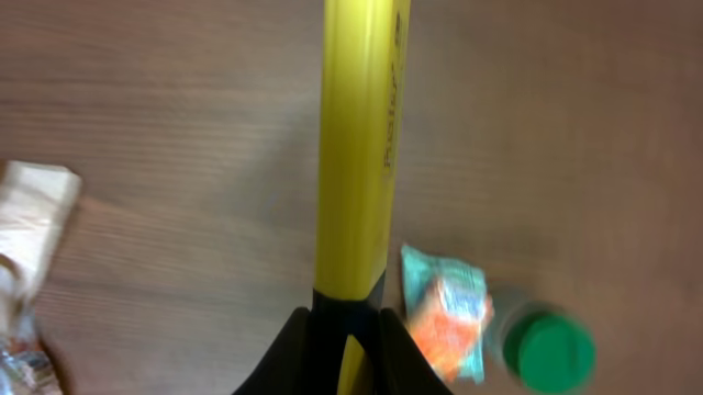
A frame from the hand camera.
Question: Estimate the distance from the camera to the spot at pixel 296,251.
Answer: Maybe 324 mm.

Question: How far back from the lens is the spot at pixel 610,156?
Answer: 355 mm from the camera.

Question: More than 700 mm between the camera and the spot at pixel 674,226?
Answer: No

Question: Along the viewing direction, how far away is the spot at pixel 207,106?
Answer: 302 mm, roughly.

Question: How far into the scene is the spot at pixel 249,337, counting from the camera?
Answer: Approximately 326 mm.

